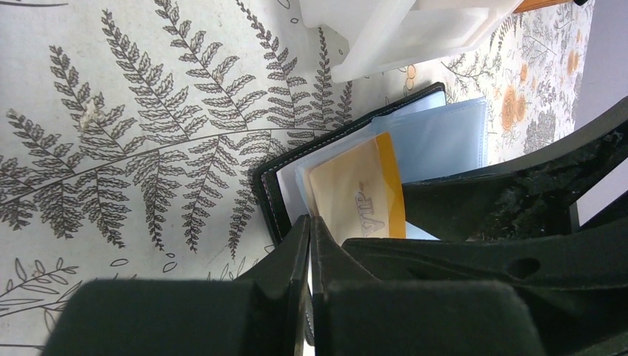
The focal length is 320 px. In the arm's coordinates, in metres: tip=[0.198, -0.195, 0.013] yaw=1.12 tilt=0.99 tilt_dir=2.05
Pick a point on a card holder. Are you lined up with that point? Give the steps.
Card holder: at (266, 189)
Spot straight below the gripper: (298, 217)
Offset right in the image ~ -0.020 m
Offset up in the image ~ 0.016 m
Image right, in the arm's axes = (cos(yaw), sin(yaw)) = (cos(1.12), sin(1.12)) = (0.436, 0.900)
Image up, in the arm's axes = (-sin(yaw), cos(yaw)) = (-0.900, 0.436)
Move = offset right * image right + offset up * image up = -0.020 * (0.436, 0.900) + 0.016 * (-0.900, 0.436) = (-0.023, -0.011) m
Target = tip + move = (0.198, -0.195) + (-0.023, -0.011) = (0.175, -0.206) m
Length of the move = sqrt((-0.023)**2 + (-0.011)**2) = 0.025 m
Lined up (within 0.02 m)? 0.025 >= 0.02, so no
